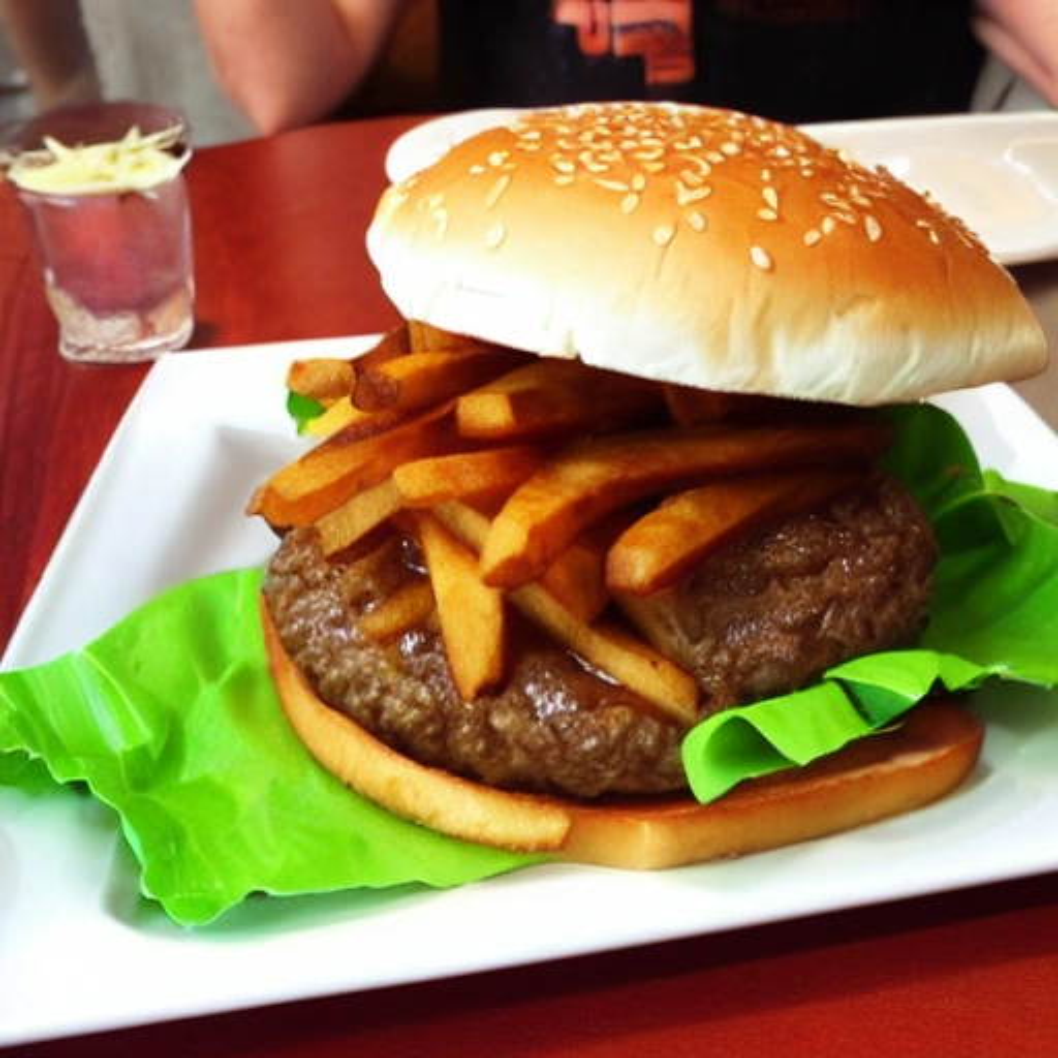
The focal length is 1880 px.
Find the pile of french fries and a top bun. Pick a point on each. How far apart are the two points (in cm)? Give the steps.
Pile of french fries: at (548, 490), depth ≈ 30.9 cm
Top bun: at (703, 259), depth ≈ 31.1 cm
Gap across the image ≈ 4.6 cm
Depth gap = 31.1 − 30.9 = 0.2 cm
Total distance = √(gap across the image² + depth gap²) = √(4.6² + 0.2²) = 4.6 cm
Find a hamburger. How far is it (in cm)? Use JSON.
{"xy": [629, 482], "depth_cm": 31.4}
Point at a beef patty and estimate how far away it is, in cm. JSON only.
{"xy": [585, 711], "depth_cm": 31.0}
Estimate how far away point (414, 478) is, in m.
0.31
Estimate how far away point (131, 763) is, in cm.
32.5
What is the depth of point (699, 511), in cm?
31.3
